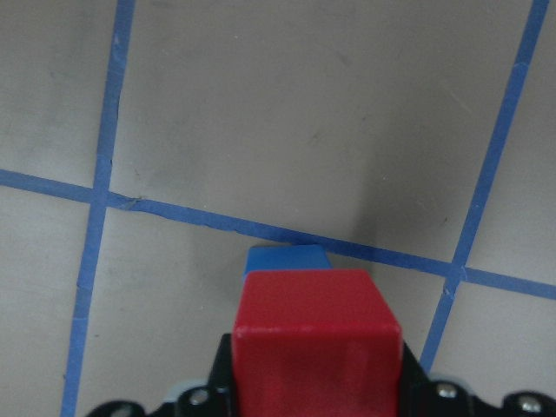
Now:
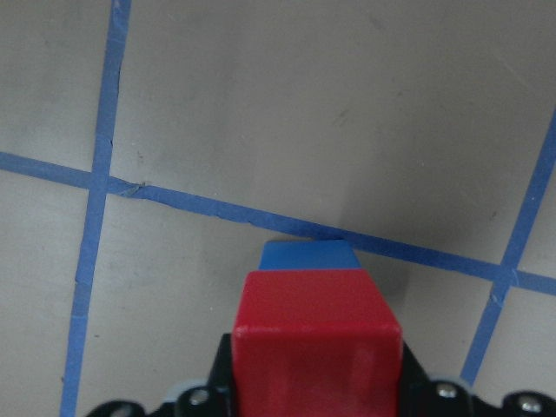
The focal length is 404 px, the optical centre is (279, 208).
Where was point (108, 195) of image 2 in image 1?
[107, 208]
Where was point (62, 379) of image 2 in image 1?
[64, 376]
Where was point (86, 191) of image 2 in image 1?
[87, 205]
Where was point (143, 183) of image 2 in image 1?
[140, 197]
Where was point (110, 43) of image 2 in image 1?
[110, 74]
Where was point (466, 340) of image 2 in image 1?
[424, 329]
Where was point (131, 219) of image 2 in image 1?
[129, 229]
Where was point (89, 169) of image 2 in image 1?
[91, 186]
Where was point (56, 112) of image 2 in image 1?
[60, 135]
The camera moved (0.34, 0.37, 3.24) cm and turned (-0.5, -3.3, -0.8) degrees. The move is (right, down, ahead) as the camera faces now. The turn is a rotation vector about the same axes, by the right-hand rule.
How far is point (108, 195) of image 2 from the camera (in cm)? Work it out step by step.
Same point in image 1: (107, 208)
Lens distortion: small
With the camera's turn undone = (107, 208) rotated by (0.5, 3.3, 0.8) degrees = (134, 202)
Disparity in x = 134 − 108 = 26 px
Pixels from centre = 134 − 279 = -145 px
Depth = (focal length × move right − pixels from centre × move ahead) ÷ disparity = (404 × 0.34 − (-145) × 3.24) ÷ 26 = (137.36 − (-469.8)) ÷ 26 = 607.16 ÷ 26 = 23.4 cm
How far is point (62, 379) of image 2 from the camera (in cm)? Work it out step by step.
Same point in image 1: (64, 376)
Lens distortion: small
With the camera's turn undone = (64, 376) rotated by (0.5, 3.3, 0.8) degrees = (91, 364)
Disparity in x = 91 − 62 = 29 px
Pixels from centre = 91 − 279 = -188 px
Depth = (focal length × move right − pixels from centre × move ahead) ÷ disparity = (404 × 0.34 − (-188) × 3.24) ÷ 29 = (137.36 − (-609.12)) ÷ 29 = 746.48 ÷ 29 = 25.7 cm
